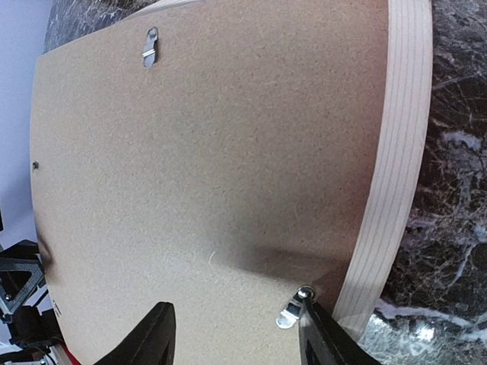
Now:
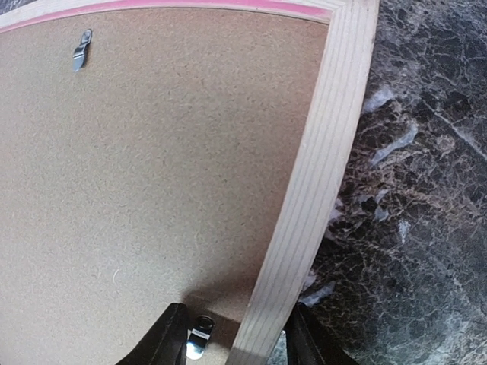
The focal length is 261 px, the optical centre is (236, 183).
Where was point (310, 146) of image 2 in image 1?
moved
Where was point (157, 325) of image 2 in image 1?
on the gripper
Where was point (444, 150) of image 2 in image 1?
out of view
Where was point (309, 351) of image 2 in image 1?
on the gripper
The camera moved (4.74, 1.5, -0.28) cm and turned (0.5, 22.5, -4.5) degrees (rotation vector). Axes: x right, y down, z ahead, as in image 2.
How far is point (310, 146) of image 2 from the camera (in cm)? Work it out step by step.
Match in image 1: it moved, so can't triangulate
Estimated depth ≈ 8.4 cm
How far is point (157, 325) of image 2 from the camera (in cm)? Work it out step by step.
Match in image 1: it moves with the camera, so can't triangulate
Estimated depth ≈ 7.4 cm
